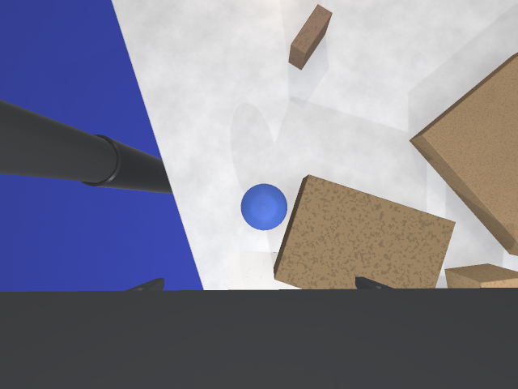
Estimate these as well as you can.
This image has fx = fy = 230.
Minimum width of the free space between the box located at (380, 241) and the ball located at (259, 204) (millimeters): 11
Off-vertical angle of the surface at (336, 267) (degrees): 90
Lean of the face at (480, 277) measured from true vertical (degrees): 1
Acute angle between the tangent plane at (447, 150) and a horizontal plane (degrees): 0
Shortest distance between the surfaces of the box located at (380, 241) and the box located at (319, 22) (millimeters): 191
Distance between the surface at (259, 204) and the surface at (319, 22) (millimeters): 300
